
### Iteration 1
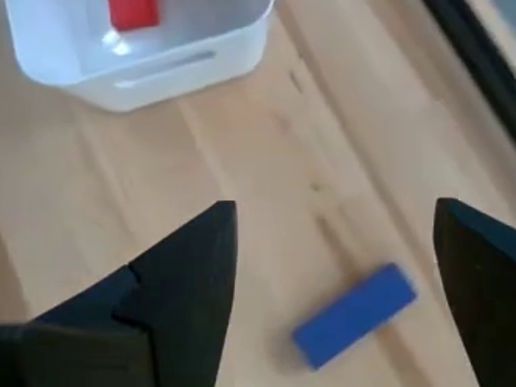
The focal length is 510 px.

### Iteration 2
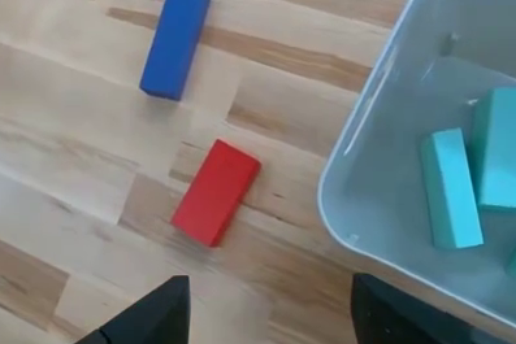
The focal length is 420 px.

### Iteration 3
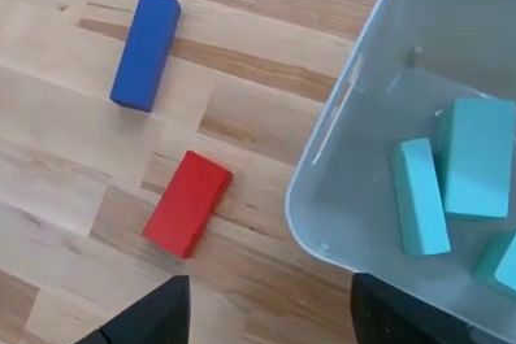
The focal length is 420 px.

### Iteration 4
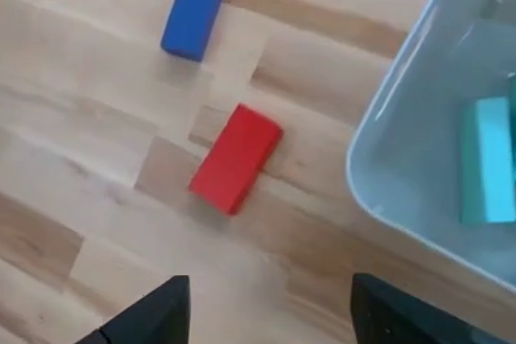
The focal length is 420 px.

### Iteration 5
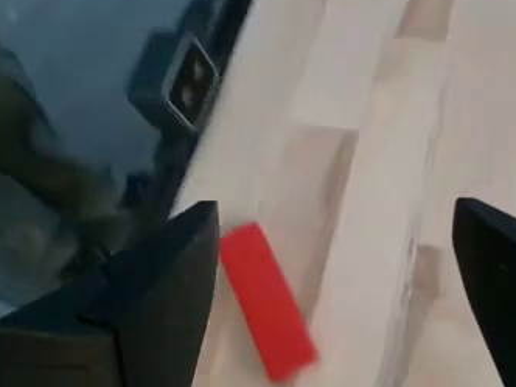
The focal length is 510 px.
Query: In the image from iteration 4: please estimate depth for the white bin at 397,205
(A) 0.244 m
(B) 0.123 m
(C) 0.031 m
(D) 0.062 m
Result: A
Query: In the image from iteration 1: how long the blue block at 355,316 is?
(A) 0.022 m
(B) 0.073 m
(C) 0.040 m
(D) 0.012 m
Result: B
